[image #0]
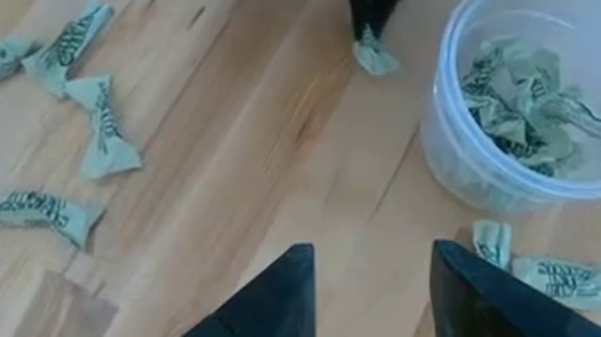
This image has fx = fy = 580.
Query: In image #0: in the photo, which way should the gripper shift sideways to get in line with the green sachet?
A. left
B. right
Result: A
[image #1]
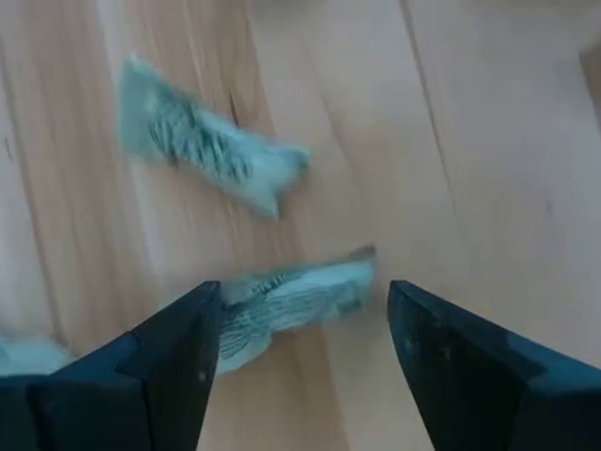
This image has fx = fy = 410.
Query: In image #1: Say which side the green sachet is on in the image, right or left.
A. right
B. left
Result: B
